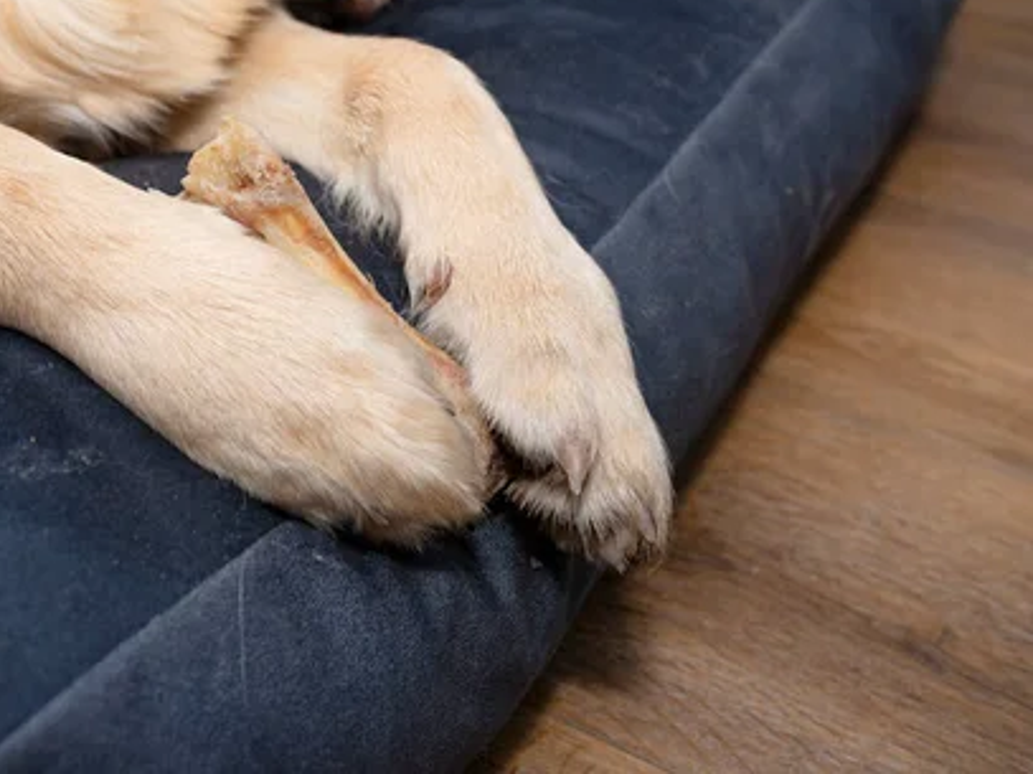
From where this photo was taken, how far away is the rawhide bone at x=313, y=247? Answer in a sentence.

The camera depth at the rawhide bone at x=313, y=247 is 76.3 cm.

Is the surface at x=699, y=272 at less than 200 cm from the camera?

Yes.

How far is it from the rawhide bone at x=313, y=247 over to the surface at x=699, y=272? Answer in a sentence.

Measured point to point, the rawhide bone at x=313, y=247 and the surface at x=699, y=272 are 19.0 cm apart.

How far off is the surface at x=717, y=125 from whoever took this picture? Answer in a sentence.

The estimated depth of the surface at x=717, y=125 from the camera is 94.5 cm.

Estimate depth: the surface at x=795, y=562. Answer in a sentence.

The estimated depth of the surface at x=795, y=562 from the camera is 89.6 cm.

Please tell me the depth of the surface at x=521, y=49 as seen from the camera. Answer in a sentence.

The depth of the surface at x=521, y=49 is 97.8 cm.

